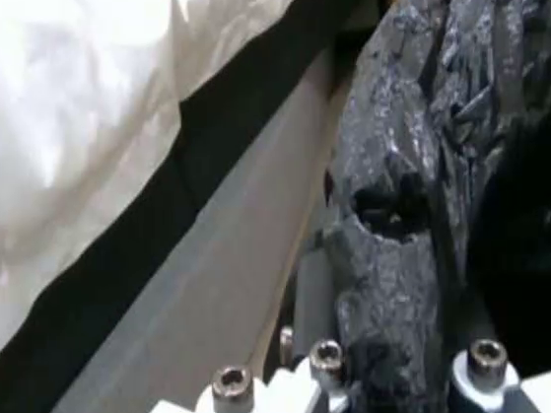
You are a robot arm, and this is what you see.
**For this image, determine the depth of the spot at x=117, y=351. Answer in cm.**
about 52.0 cm

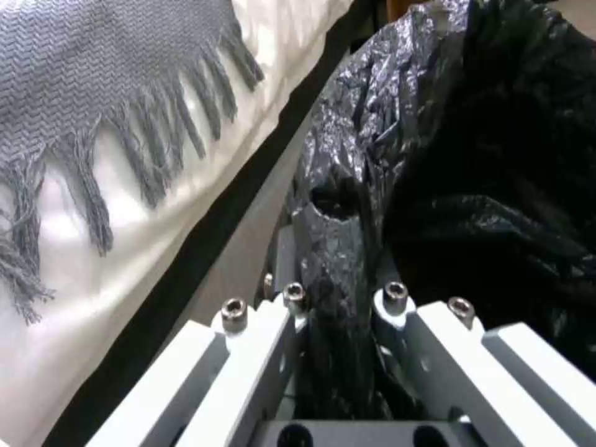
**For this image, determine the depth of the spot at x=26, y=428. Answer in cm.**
about 26.9 cm

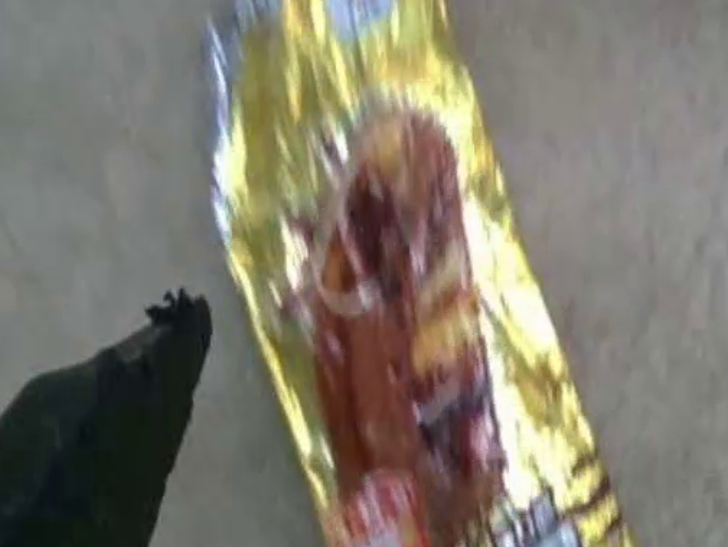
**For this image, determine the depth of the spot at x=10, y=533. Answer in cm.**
about 7.4 cm

